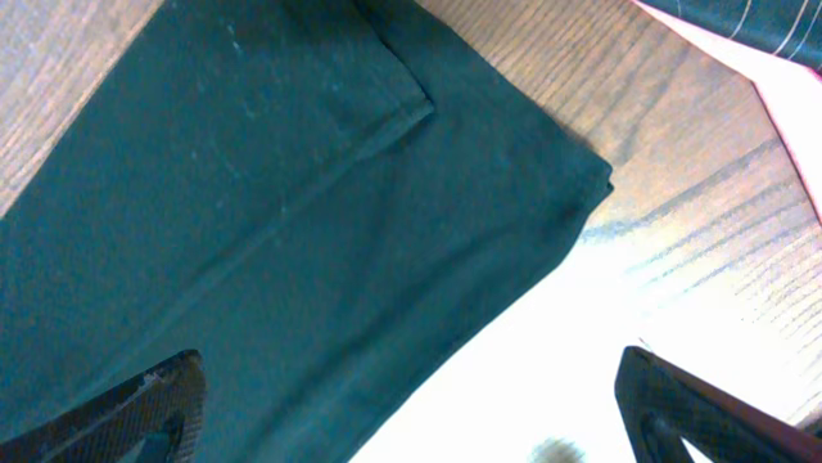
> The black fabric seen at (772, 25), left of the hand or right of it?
right
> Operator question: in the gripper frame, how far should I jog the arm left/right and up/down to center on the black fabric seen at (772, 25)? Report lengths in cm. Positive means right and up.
17.7, 7.8
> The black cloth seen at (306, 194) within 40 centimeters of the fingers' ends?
Yes.
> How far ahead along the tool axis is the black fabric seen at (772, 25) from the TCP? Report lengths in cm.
15.5
